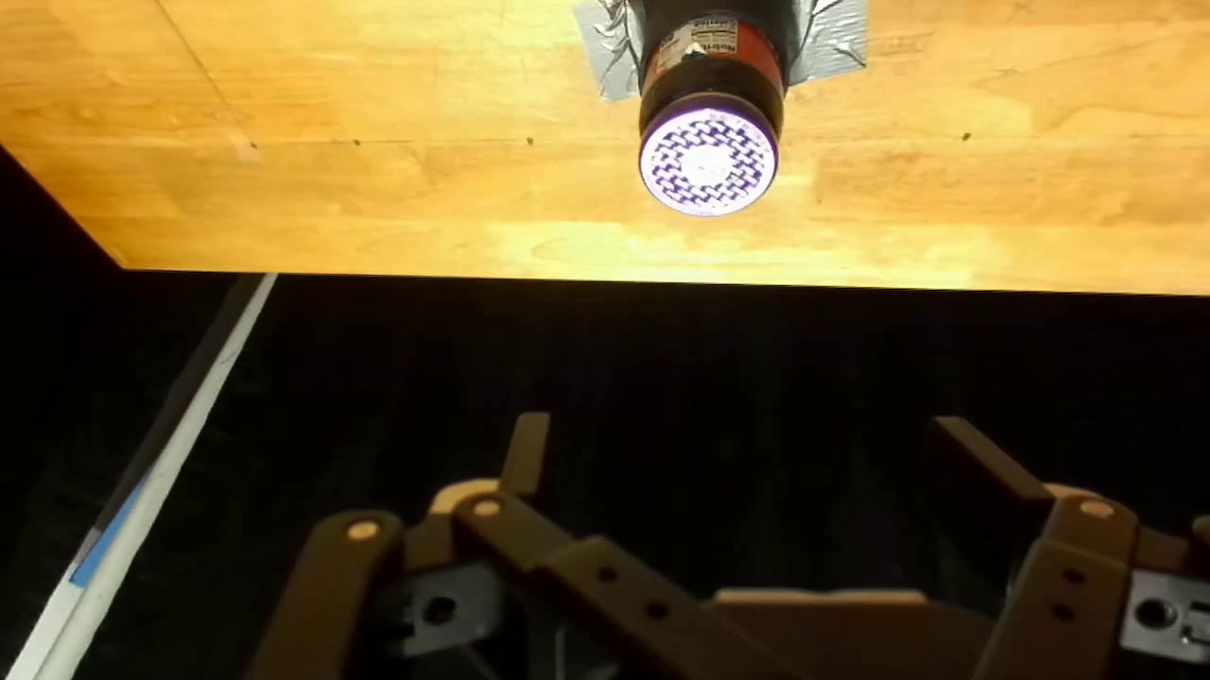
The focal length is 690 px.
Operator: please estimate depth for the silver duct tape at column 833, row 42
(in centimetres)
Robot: about 43.4 cm
